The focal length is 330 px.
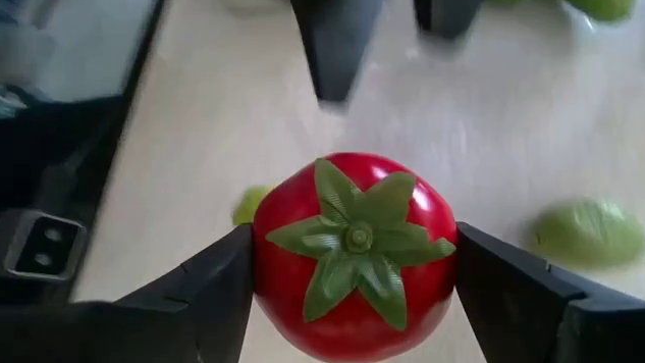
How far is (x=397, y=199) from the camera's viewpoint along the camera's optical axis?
9.2 cm

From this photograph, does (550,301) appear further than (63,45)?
No

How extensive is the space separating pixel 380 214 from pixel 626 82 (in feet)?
0.931

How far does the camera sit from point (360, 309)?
0.090m

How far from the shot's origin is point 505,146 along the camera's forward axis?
24.8cm

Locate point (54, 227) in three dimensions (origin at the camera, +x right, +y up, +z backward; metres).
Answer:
(-0.204, -0.035, -0.253)

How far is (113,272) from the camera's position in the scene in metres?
0.267

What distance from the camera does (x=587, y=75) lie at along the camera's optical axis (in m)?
0.257

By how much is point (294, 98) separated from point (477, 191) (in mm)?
170

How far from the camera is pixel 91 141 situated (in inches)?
12.24

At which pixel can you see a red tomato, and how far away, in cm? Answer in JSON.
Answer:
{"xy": [348, 256], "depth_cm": 9.2}

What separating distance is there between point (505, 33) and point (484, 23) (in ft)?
0.067

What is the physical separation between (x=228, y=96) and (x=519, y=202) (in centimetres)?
25.9

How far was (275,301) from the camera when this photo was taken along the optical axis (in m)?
0.095

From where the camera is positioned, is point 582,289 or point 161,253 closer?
point 582,289

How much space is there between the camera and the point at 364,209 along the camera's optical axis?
0.094 metres

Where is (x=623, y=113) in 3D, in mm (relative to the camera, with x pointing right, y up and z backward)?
(226, 51, -242)
